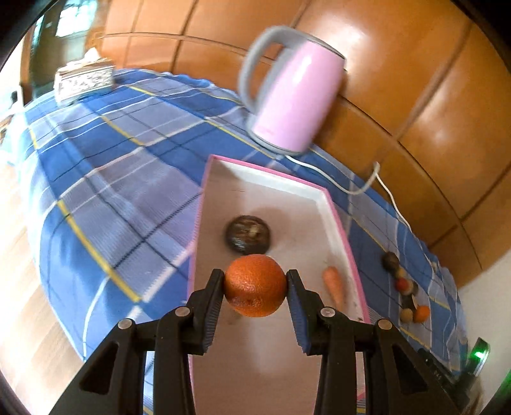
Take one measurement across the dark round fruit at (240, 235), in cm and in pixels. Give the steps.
Physical size: about 4.7 cm
Edges: (224, 235), (270, 235)
Size in the image = 270 - 224 = 46 px
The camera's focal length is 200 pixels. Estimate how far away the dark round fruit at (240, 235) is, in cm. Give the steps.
Distance = focal length * physical size / size in the image = 200 * 4.7 / 46 = 20.4 cm
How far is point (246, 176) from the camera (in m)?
0.267
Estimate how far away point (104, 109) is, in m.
0.277
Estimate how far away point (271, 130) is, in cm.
33.5
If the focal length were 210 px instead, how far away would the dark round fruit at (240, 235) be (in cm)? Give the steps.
Distance = focal length * physical size / size in the image = 210 * 4.7 / 46 = 21.5 cm
